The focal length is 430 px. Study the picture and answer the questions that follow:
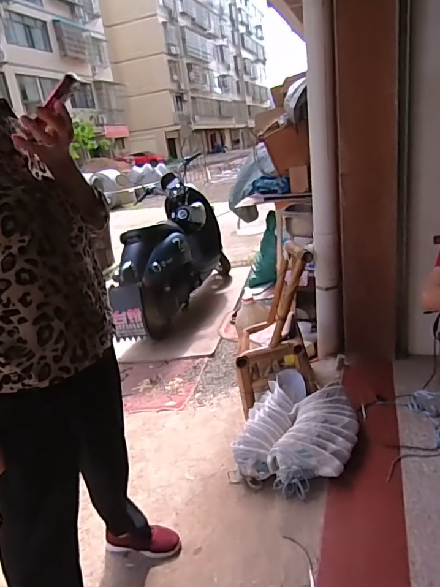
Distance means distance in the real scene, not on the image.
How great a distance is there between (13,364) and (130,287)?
1817mm

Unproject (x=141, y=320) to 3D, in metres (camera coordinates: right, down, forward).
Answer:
(-0.455, 0.155, 2.523)

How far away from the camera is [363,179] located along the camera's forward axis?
1.96 meters

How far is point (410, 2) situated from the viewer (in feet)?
4.94

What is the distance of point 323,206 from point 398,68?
1.890ft

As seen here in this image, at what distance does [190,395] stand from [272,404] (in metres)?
0.62

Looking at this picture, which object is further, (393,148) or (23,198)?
(393,148)

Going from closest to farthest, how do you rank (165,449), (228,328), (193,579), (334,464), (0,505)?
(0,505) → (193,579) → (334,464) → (165,449) → (228,328)

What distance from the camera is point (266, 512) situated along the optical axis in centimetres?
126.6

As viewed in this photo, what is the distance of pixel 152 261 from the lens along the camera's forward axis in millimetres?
2563

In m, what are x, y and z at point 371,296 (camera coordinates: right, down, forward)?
(0.738, 0.016, 2.116)

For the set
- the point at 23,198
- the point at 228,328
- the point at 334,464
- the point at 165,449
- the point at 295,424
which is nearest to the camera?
the point at 23,198

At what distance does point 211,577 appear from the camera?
3.688 ft

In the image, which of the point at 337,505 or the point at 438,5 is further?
the point at 438,5

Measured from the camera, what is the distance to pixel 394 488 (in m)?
1.24

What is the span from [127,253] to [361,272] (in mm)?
1361

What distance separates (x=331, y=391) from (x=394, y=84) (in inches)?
46.24

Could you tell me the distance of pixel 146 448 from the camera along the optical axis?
1724 mm

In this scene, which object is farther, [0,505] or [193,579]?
[193,579]

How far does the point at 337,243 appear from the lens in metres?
1.88

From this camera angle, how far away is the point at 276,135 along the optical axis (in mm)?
2626

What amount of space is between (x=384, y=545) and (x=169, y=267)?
1.92 metres

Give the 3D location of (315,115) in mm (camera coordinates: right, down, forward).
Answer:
(403, -753, 1830)
